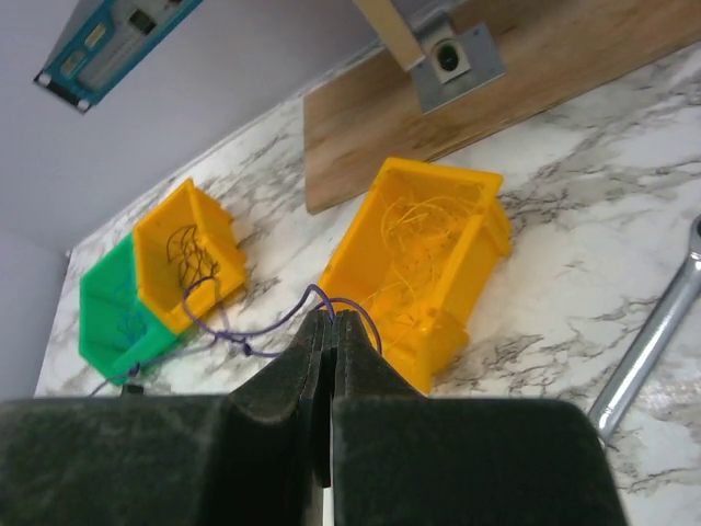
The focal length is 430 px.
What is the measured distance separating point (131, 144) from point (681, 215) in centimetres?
79.3

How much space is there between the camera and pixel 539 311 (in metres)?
0.356

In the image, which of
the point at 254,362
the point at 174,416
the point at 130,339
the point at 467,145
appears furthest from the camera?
the point at 130,339

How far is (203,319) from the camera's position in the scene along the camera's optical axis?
58.0cm

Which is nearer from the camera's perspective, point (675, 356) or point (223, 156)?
point (675, 356)

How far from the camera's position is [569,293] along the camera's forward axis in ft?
1.148

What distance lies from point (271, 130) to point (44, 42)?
0.328 meters

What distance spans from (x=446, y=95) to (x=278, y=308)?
1.037 ft

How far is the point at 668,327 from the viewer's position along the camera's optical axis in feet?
0.986

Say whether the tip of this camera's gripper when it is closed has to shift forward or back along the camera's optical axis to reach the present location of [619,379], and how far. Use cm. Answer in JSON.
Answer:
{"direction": "forward", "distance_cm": 15.4}

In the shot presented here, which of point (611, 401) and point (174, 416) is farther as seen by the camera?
point (611, 401)

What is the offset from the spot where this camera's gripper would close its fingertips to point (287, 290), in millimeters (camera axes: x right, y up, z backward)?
(-74, -11, -371)

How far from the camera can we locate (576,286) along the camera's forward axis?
0.349 m

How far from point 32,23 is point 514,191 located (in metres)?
0.657

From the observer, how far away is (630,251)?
33.8 centimetres

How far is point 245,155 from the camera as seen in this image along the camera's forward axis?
0.699m

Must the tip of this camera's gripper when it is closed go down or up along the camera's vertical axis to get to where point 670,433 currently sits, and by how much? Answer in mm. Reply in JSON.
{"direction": "down", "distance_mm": 91}

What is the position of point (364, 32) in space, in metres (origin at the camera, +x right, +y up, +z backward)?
(0.016, 0.351, -0.644)

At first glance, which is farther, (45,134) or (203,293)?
(45,134)

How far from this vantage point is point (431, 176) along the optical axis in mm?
374

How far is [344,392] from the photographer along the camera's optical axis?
7.9 cm

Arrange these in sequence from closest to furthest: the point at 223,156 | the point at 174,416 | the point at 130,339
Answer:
the point at 174,416 < the point at 130,339 < the point at 223,156

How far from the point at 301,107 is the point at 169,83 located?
213 mm

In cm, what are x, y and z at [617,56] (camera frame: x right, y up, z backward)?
(25.0, 19.8, -40.2)

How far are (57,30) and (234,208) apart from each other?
13.16 inches

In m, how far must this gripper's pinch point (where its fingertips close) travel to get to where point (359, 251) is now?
0.257

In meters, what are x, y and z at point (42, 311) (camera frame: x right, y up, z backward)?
(-0.635, -0.095, -0.867)
